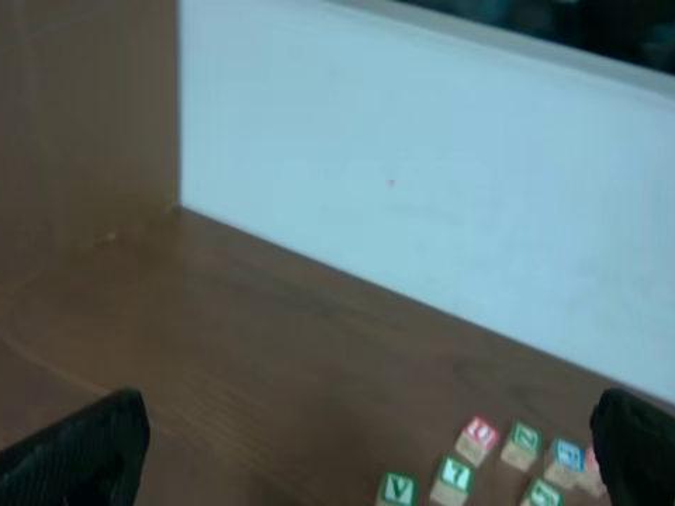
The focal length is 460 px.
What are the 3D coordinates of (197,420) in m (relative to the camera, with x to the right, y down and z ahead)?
(-0.136, 0.164, 0.454)

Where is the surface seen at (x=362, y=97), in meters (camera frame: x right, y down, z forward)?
(0.032, -0.198, 0.580)

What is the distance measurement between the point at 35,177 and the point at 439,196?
484 mm

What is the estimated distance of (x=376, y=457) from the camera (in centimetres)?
45.3

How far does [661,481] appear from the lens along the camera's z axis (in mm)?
72

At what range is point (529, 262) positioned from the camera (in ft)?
1.924

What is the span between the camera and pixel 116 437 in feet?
0.286

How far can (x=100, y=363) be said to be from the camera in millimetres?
493

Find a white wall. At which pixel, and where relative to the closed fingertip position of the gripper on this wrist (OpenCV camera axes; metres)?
(502, 211), offset (0.206, -0.087, 0.477)

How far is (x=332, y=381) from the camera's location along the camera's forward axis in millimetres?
524

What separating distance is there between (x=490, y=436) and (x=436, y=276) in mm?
246

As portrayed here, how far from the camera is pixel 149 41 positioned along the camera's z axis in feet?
1.990

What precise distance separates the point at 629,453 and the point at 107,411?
9.6 centimetres

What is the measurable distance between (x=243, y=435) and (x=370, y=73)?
43.6cm

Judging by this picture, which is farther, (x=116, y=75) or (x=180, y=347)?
(x=116, y=75)

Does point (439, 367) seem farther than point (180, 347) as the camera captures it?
Yes

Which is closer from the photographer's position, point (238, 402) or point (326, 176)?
point (238, 402)

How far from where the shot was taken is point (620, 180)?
1.647ft
